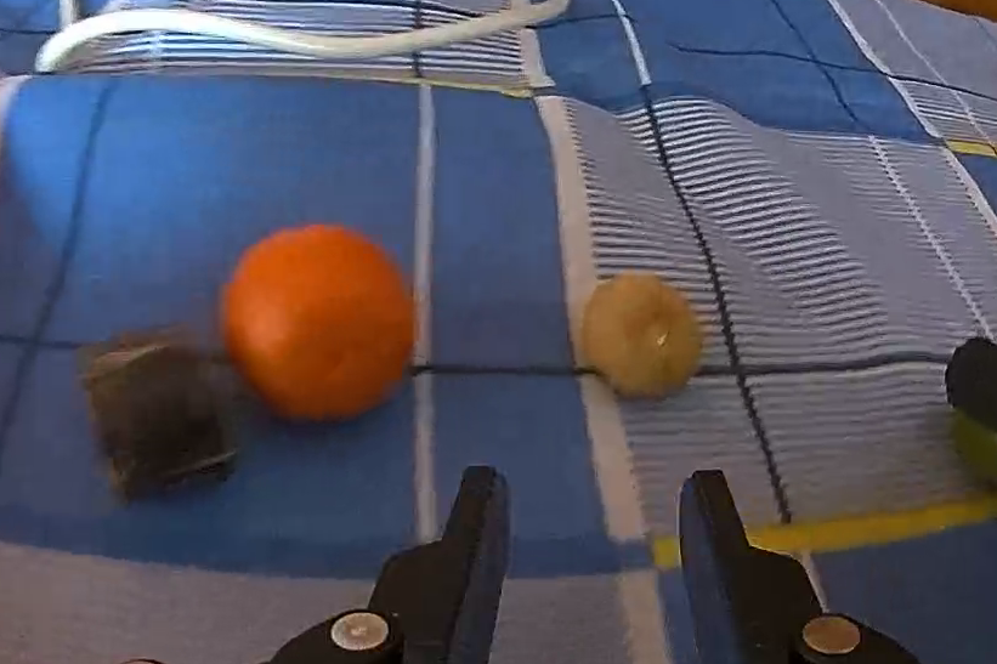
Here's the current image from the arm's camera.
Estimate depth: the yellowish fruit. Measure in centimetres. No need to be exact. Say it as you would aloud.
Sixteen centimetres.
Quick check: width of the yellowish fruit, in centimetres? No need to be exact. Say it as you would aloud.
Three centimetres.
